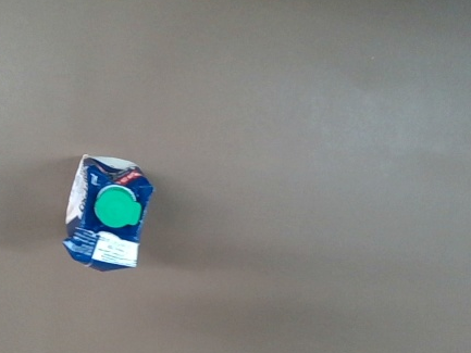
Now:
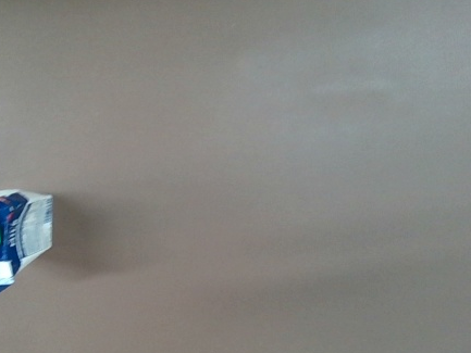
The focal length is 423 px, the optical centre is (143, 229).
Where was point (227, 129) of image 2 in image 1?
[332, 159]
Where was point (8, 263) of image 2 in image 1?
[136, 245]
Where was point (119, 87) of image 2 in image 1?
[245, 85]
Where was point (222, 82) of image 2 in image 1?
[343, 111]
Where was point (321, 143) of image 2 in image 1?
[410, 199]
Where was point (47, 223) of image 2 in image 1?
hidden
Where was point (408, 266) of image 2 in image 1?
[445, 334]
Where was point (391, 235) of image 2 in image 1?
[440, 301]
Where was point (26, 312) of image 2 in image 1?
[79, 282]
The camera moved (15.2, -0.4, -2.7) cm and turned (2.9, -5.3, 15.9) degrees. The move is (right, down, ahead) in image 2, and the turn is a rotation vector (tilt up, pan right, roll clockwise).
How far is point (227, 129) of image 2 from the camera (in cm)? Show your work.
Match in image 1: (332, 159)
Lens distortion: small
Corrected for the turn = (332, 159) rotated by (-2.9, 5.3, -15.9) degrees = (353, 122)
Disparity in x = 353 - 227 = 126 px
Pixels from centre = 353 - 143 = 210 px
Depth = (focal length * move right - pixels from centre * move ahead) / disparity = (423 * 15.2 - 210 * (-2.7)) / 126 = (6429.6 - (-567)) / 126 = 6996.6 / 126 = 55.5 cm
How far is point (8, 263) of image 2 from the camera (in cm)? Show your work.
Match in image 1: (136, 245)
Lens distortion: small
Corrected for the turn = (136, 245) rotated by (-2.9, 5.3, -15.9) degrees = (182, 262)
Disparity in x = 182 - 8 = 174 px
Pixels from centre = 182 - 143 = 39 px
Depth = (focal length * move right - pixels from centre * move ahead) / disparity = (423 * 15.2 - 39 * (-2.7)) / 174 = (6429.6 - (-105.3)) / 174 = 6534.9 / 174 = 37.6 cm
